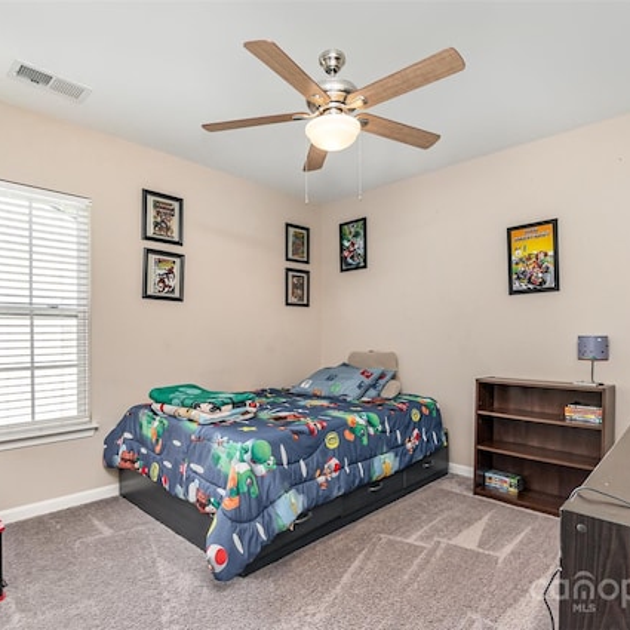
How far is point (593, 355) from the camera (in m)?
2.834
